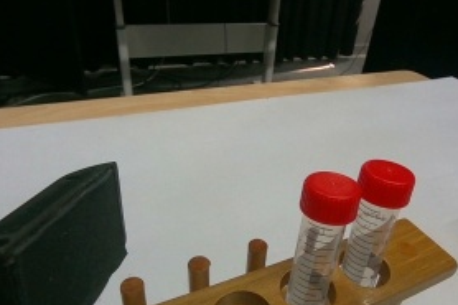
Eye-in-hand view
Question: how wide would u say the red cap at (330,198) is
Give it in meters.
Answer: about 0.020 meters

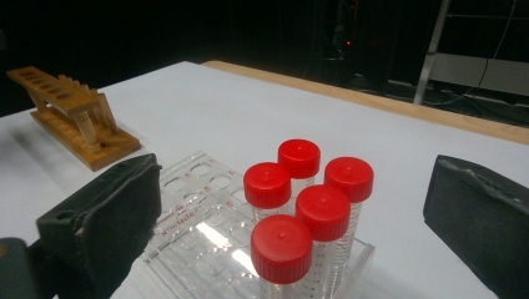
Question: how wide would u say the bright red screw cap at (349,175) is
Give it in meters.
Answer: about 0.021 meters

